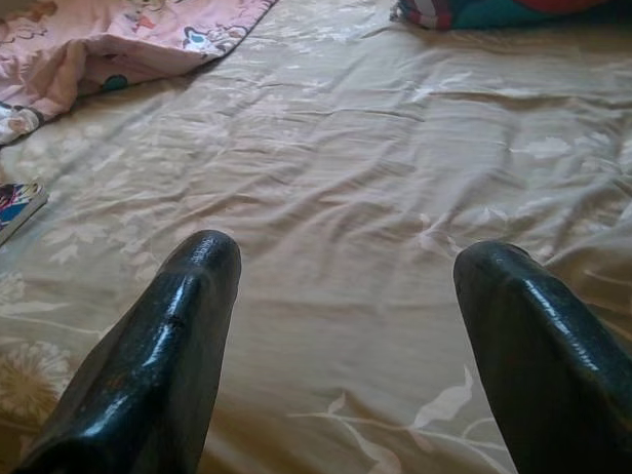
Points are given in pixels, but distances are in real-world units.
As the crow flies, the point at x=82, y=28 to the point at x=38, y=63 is 273 mm.
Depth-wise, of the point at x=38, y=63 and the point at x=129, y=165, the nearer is the point at x=129, y=165.
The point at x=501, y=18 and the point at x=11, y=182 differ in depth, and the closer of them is the point at x=11, y=182.
